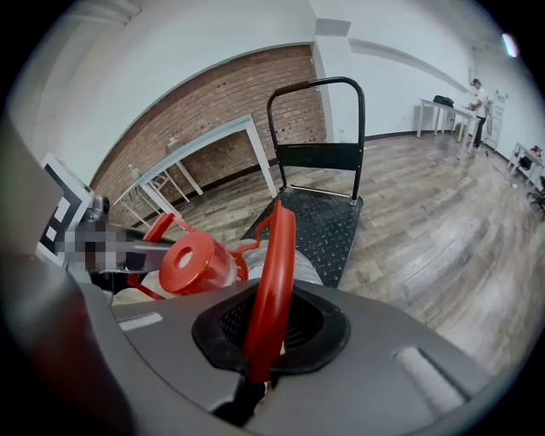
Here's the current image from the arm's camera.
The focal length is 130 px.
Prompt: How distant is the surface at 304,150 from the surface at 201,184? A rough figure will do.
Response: 165 centimetres

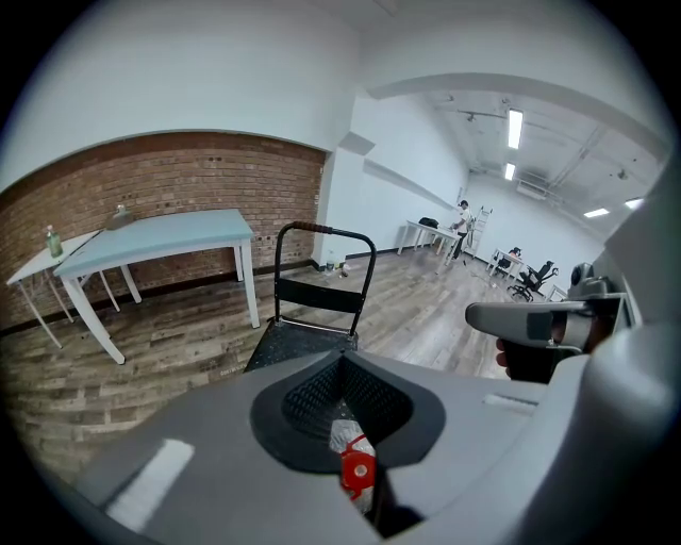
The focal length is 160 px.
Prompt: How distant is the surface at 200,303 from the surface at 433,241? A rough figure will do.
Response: 554 centimetres

